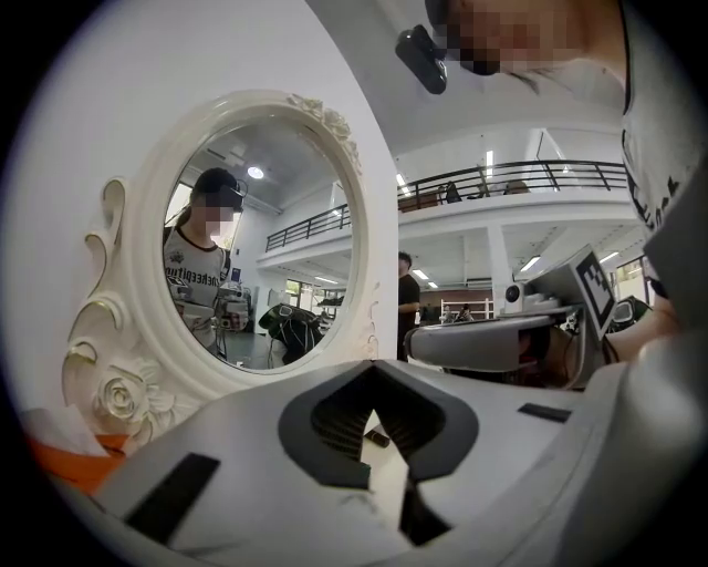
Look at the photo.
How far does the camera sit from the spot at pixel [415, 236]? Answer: Around 2.64m
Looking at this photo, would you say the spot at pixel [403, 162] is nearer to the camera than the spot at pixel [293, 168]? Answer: Nope
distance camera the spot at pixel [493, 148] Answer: Around 1.90m
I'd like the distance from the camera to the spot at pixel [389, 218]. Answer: Around 0.72m
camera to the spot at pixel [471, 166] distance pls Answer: Around 2.32m
